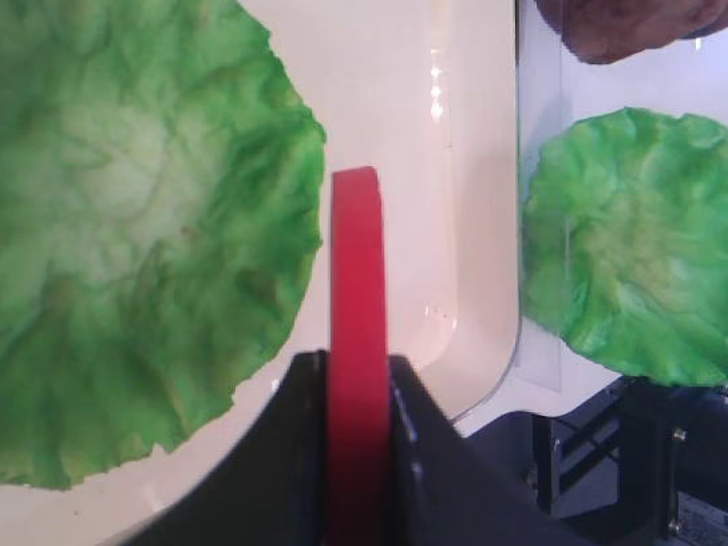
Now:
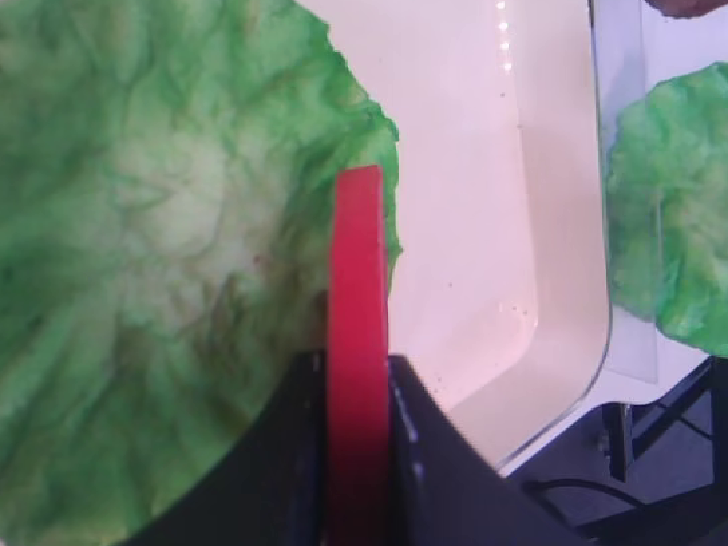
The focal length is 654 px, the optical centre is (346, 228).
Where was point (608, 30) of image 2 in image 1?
[533, 69]
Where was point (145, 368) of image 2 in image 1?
[70, 313]
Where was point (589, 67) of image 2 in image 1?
[511, 100]
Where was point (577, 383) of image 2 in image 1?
[480, 387]
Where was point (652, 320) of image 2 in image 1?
[560, 335]
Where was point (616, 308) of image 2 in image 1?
[528, 320]
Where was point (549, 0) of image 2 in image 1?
[481, 36]
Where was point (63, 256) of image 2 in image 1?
[6, 201]
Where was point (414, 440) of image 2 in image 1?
on the gripper
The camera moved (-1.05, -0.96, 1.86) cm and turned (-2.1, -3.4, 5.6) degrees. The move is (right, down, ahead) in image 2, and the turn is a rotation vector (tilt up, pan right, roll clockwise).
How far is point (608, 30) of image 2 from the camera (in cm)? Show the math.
In image 1: (533, 69)
Lens distortion: small
With the camera's turn undone = (533, 69) rotated by (2.1, 3.4, -5.6) degrees = (560, 20)
Parallax in x = 560 − 608 = -48 px
Pixels from centre = 560 − 346 = 214 px
Depth = (focal length × move right − pixels from centre × move ahead) ÷ parallax = (654 × (-1.05) − 214 × 1.86) ÷ (-48) = (-686.7 − 398.04) ÷ (-48) = -1084.74 ÷ (-48) = 22.6 cm
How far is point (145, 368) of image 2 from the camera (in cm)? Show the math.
In image 1: (70, 313)
Lens distortion: small
With the camera's turn undone = (70, 313) rotated by (2.1, 3.4, -5.6) degrees = (124, 311)
Parallax in y = 311 − 368 = -57 px
Pixels from centre = 311 − 228 = 83 px
Depth = (focal length × move down − pixels from centre × move ahead) ÷ parallax = (654 × (-0.96) − 83 × 1.86) ÷ (-57) = (-627.84 − 154.38) ÷ (-57) = -782.22 ÷ (-57) = 13.7 cm
